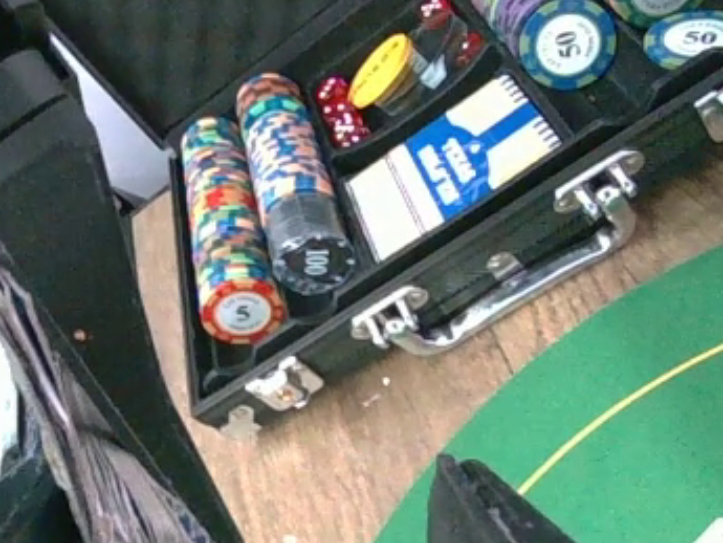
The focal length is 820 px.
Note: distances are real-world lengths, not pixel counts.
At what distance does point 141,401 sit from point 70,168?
37 mm

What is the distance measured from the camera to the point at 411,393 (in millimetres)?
359

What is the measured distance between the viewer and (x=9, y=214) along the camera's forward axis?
107 mm

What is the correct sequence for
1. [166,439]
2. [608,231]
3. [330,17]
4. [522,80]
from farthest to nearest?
[330,17]
[522,80]
[608,231]
[166,439]

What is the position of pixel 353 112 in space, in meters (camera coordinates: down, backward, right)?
(-0.087, -0.446, -0.005)

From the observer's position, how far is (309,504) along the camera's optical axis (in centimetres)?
35.9

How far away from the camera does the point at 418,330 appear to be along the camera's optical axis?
35.2cm

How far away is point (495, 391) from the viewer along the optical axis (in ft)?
1.110

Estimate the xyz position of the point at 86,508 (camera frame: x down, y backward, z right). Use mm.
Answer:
(26, -89, -31)

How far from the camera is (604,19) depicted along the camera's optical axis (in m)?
0.362

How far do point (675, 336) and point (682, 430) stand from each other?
35mm

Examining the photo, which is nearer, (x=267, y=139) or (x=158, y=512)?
(x=158, y=512)

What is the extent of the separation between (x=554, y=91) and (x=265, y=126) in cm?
15.1

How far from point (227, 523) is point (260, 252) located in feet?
0.876

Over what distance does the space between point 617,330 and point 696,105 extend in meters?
0.086

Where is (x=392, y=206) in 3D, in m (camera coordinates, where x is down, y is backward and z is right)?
(-0.030, -0.373, 0.013)

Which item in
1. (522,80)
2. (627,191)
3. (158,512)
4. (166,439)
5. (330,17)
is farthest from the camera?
(330,17)

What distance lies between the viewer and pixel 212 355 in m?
0.392

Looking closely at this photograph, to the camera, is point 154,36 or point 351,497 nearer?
point 351,497

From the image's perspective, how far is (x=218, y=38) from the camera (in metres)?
0.482

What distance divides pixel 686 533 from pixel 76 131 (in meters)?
0.239

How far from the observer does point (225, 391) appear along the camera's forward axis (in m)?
0.357

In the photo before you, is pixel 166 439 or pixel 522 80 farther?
pixel 522 80
